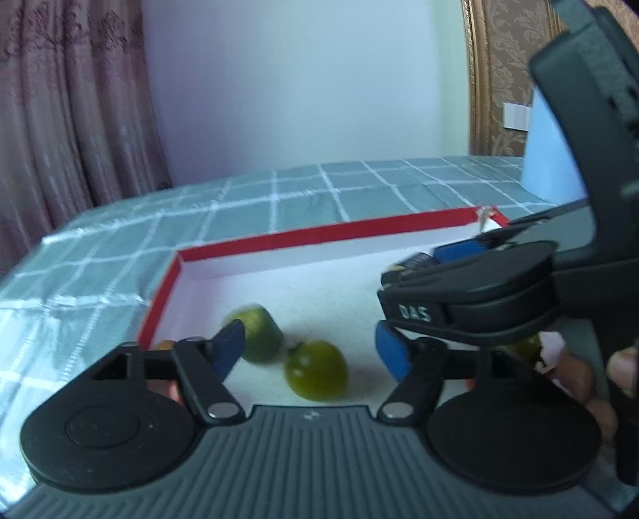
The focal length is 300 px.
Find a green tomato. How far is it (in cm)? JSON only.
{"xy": [316, 370], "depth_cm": 14.4}
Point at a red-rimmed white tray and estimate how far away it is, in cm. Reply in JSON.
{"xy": [316, 278], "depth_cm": 25.8}
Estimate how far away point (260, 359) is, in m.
0.179
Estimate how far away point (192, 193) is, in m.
0.524
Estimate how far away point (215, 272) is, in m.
0.270
